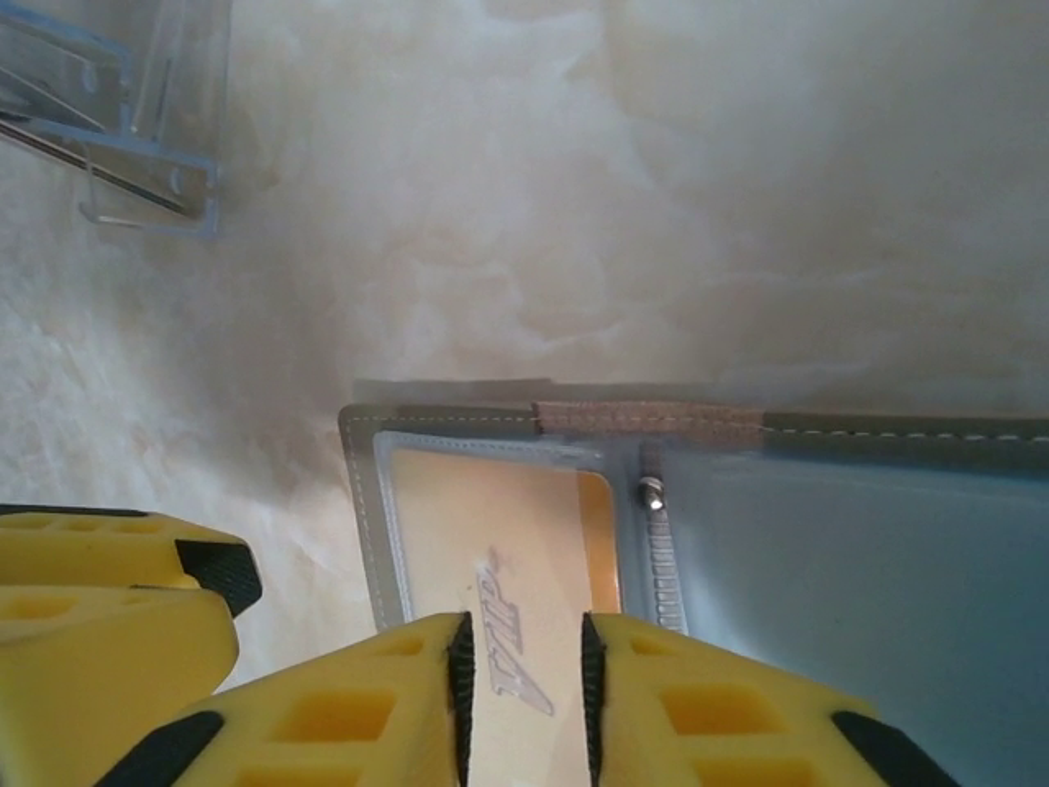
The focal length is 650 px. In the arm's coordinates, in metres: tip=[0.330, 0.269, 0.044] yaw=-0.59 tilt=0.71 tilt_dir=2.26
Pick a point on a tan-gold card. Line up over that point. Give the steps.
Tan-gold card: pixel (508, 541)
Where the gripper would land: (608, 583)
Error right in the picture ≈ -0.023 m
Error up in the picture ≈ 0.000 m
Picture right, in the arm's axes = (cos(yaw), sin(yaw)) = (cos(-0.59), sin(-0.59)) = (0.831, -0.556)
Picture up, in the arm's axes = (-sin(yaw), cos(yaw)) = (0.556, 0.831)
Move = error right × picture right + error up × picture up = -0.023 × (0.831, -0.556) + 0.000 × (0.556, 0.831) = (-0.019, 0.013) m
New position = tip + move = (0.330, 0.269) + (-0.019, 0.013) = (0.311, 0.282) m
Distance to move = √((-0.019)² + 0.013²) = 0.023 m
Lined up before moving (within 0.02 m)? 0.023 ≥ 0.02, so no
